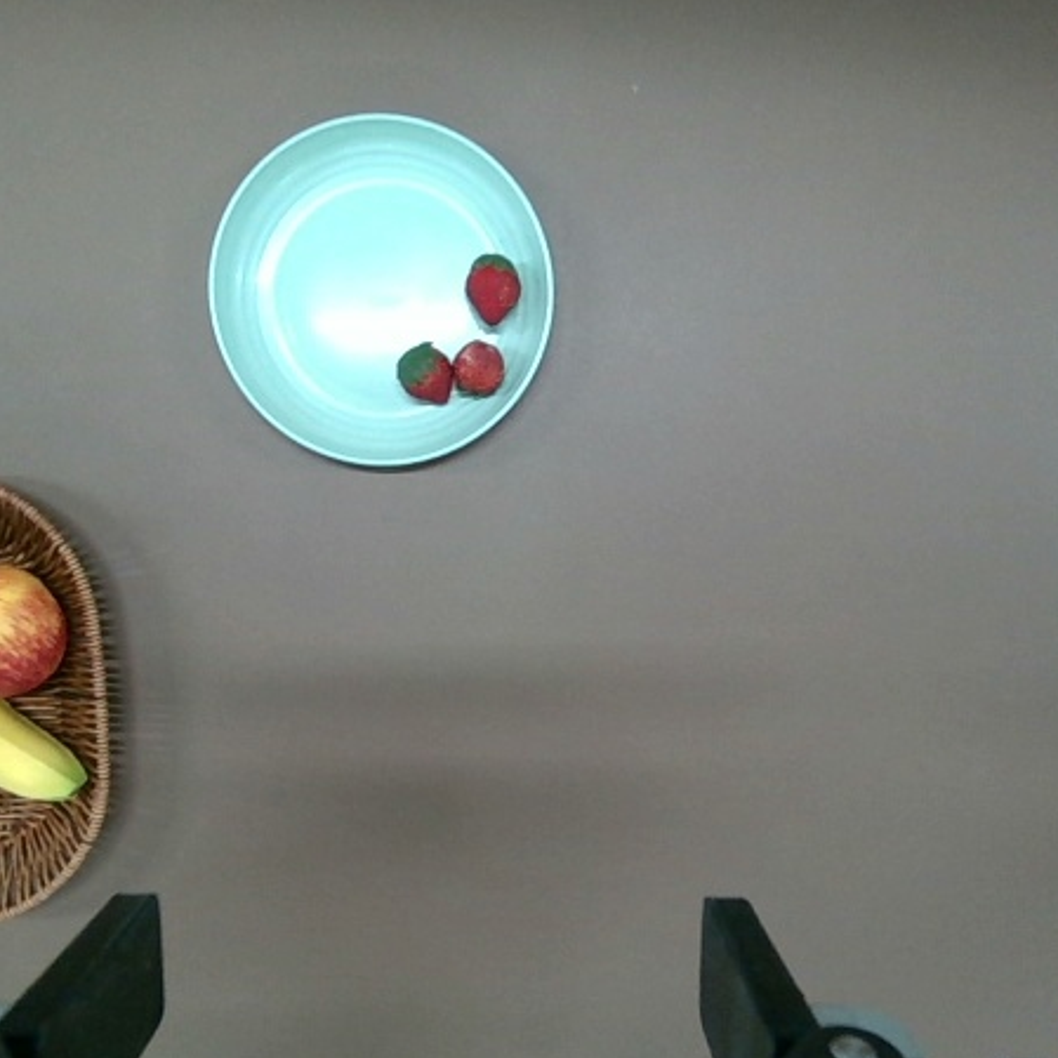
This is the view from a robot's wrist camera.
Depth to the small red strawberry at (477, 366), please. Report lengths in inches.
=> 20.6 inches
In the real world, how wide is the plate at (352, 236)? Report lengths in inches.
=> 7.8 inches
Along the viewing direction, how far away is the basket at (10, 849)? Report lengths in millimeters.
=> 562 millimeters
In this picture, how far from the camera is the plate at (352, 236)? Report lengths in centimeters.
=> 53.7 centimeters
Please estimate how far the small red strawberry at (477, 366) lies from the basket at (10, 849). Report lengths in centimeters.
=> 41.2 centimeters
